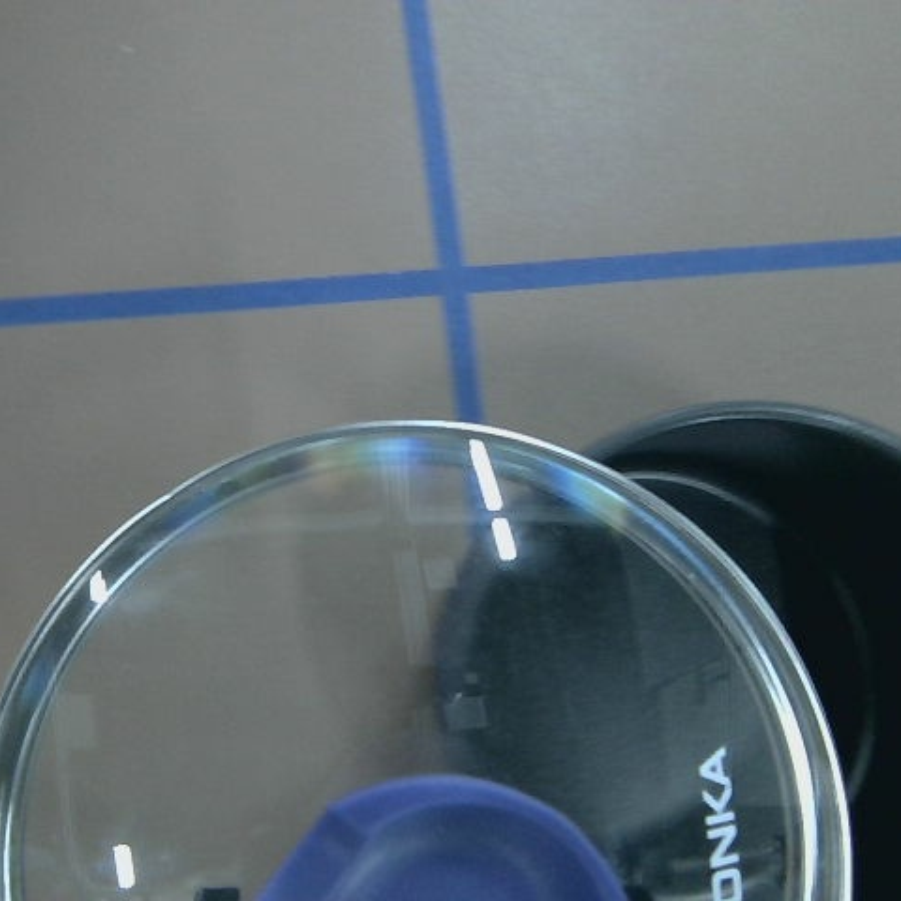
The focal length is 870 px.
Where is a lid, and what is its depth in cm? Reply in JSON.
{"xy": [616, 674], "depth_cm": 21.6}
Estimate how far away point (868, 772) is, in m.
0.321
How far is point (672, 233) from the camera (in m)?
0.340
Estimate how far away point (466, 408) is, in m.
0.334
